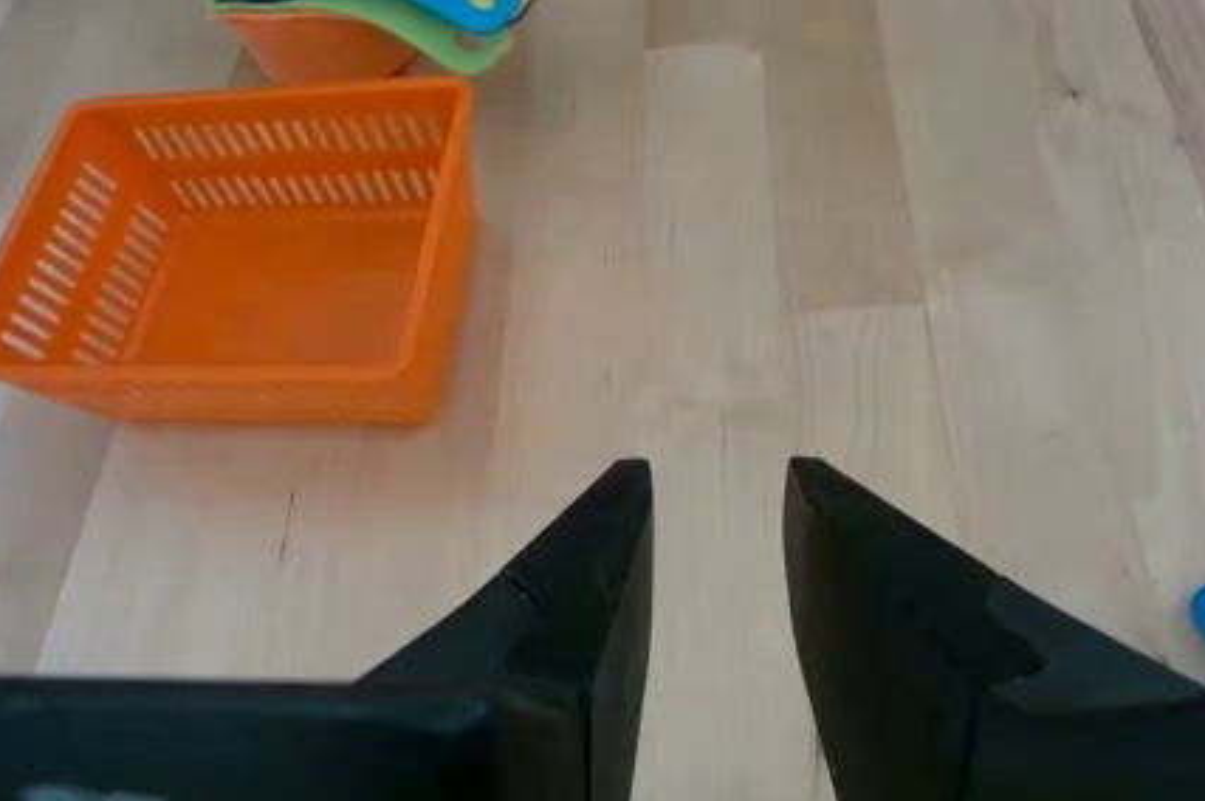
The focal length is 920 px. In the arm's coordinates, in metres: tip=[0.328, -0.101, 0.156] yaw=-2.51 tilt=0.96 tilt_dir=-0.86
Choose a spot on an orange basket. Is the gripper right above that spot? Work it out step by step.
Orange basket: pixel (221, 283)
Going straight down, the gripper lands at: (738, 752)
Error right in the image ~ -0.184 m
Error up in the image ~ 0.167 m
Image right, in the arm's axes = (cos(yaw), sin(yaw)) = (cos(-2.51), sin(-2.51)) = (-0.807, -0.590)
Image up, in the arm's axes = (-sin(yaw), cos(yaw)) = (0.590, -0.807)
Move = error right * image right + error up * image up = -0.184 * (-0.807, -0.590) + 0.167 * (0.590, -0.807) = (0.247, -0.026) m
Target = tip + move = (0.328, -0.101) + (0.247, -0.026) = (0.575, -0.127) m
Length of the move = sqrt(0.247**2 + (-0.026)**2) = 0.248 m
Lined up (within 0.02 m)? 0.248 >= 0.02, so no
